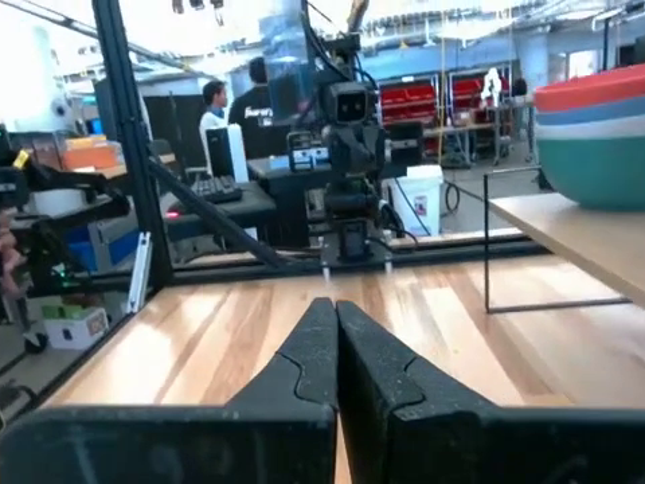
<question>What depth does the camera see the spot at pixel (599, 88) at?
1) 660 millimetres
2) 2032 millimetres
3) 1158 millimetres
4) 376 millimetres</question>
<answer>4</answer>
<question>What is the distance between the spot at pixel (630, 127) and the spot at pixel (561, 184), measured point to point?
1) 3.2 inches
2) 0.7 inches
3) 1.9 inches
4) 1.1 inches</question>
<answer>1</answer>
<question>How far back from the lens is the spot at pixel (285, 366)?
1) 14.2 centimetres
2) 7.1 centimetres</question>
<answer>2</answer>
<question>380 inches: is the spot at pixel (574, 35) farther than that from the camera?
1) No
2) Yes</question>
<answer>1</answer>
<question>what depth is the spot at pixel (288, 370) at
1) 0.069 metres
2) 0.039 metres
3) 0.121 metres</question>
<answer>1</answer>
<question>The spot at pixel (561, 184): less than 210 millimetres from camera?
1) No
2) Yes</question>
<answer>1</answer>
